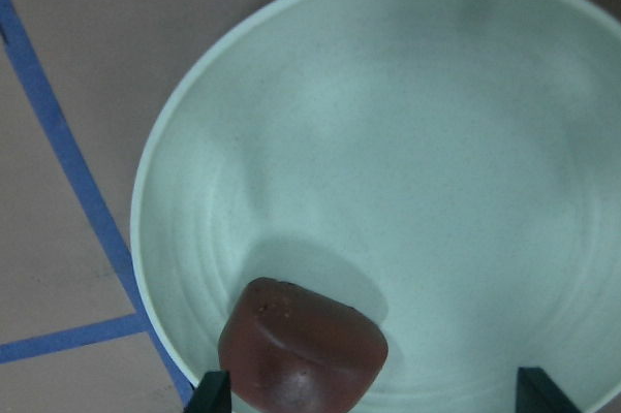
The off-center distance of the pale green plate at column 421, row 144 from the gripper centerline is 2.0 cm right.
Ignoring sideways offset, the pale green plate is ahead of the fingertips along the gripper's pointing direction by 2.2 cm.
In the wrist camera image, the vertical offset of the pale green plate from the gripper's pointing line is 8.0 cm up.
